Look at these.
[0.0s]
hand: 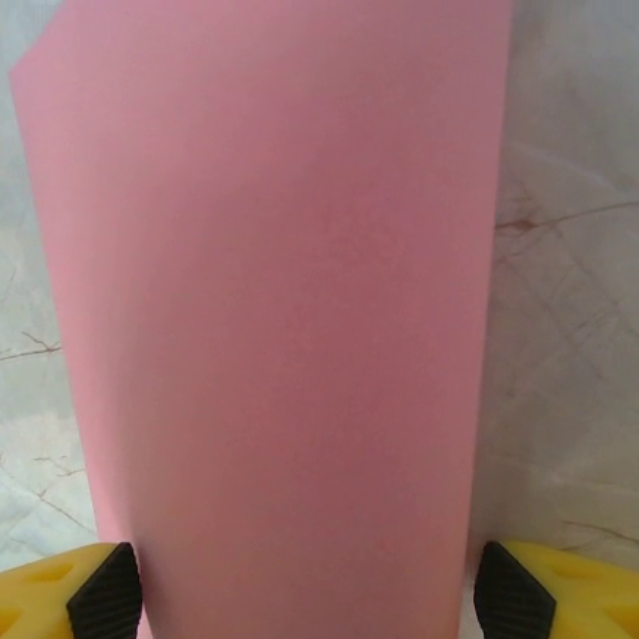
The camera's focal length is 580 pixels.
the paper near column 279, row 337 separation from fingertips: 39 mm
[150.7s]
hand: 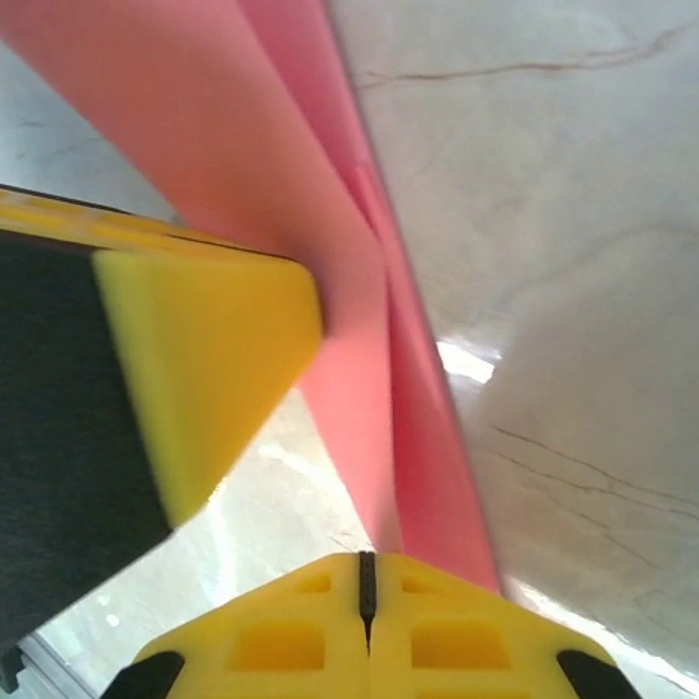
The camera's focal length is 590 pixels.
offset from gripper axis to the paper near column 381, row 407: Right: 2 mm, then up: 23 mm
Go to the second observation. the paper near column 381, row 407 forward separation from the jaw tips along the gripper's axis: 16 mm
